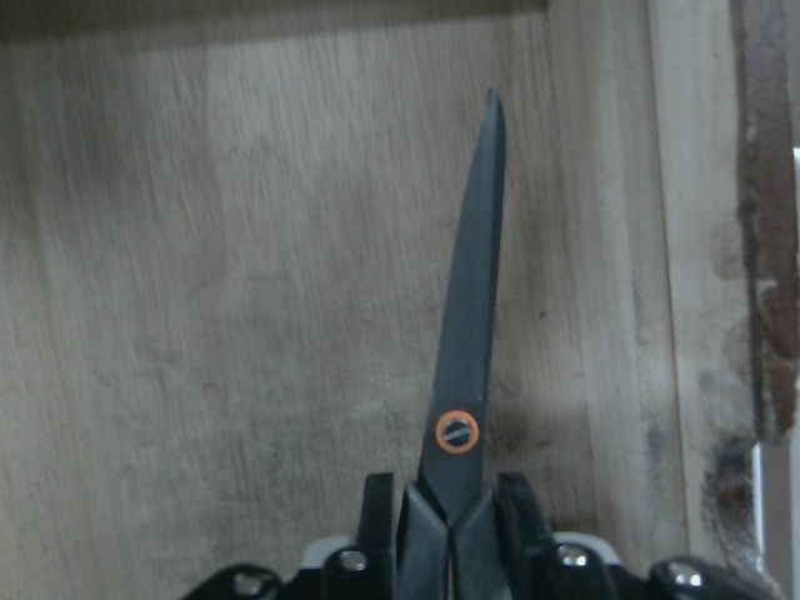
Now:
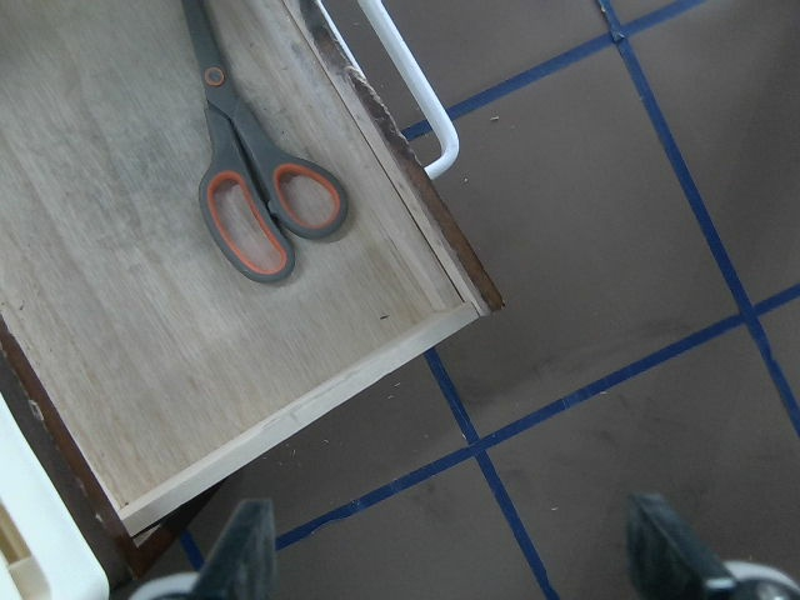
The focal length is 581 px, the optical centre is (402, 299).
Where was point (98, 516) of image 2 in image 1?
out of view
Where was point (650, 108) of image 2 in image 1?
out of view
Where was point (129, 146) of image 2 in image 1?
[265, 422]
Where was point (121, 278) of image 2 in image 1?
out of view
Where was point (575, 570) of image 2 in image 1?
out of view
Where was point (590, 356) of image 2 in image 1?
out of view
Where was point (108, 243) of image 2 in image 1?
[166, 567]
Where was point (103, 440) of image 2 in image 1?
out of view
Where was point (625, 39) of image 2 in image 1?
out of view
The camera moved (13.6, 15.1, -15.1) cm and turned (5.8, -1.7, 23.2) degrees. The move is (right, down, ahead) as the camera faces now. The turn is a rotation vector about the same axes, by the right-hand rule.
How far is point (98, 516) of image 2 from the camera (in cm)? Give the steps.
Same point in image 1: out of view, so can't triangulate
Depth ≈ 24.8 cm
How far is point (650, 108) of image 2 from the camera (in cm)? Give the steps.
Same point in image 1: out of view, so can't triangulate
Depth ≈ 45.5 cm
